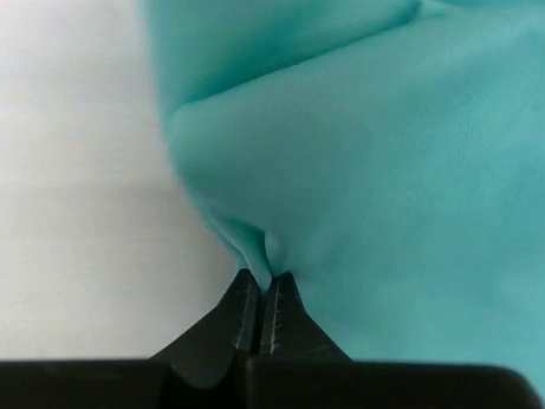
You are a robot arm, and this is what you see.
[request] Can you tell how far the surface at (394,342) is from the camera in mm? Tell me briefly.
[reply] 179 millimeters or so.
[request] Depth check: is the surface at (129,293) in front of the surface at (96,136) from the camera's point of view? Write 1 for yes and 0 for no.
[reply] 0
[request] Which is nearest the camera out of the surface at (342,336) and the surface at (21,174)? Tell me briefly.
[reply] The surface at (21,174) sits closer.
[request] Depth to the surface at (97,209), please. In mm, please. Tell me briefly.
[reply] The surface at (97,209) sits about 157 millimeters away.
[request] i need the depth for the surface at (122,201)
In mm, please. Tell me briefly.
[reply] About 155 millimeters from the camera.
